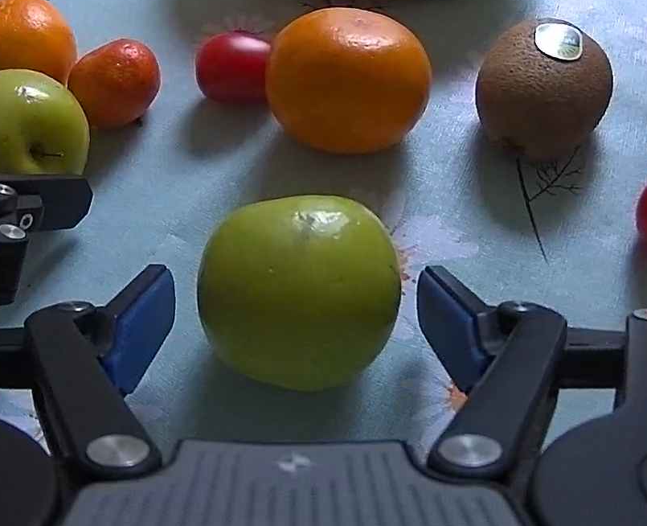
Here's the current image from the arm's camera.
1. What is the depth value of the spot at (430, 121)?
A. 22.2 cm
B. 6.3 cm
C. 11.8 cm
A
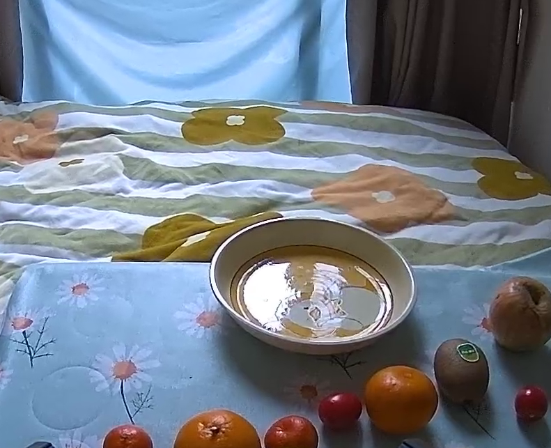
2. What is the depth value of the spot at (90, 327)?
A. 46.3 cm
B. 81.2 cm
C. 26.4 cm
A
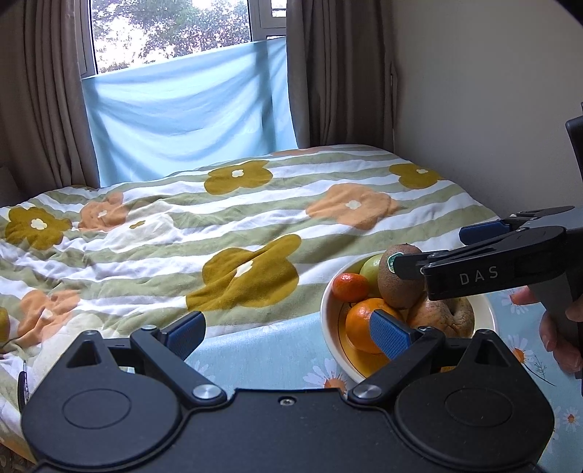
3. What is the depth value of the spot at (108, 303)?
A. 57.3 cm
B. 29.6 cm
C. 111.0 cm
A
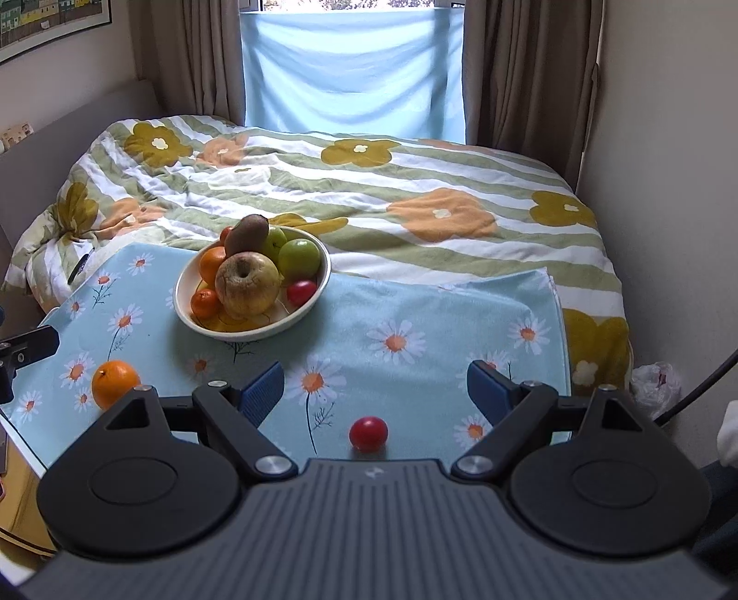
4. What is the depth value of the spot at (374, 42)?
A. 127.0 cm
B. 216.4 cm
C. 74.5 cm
A
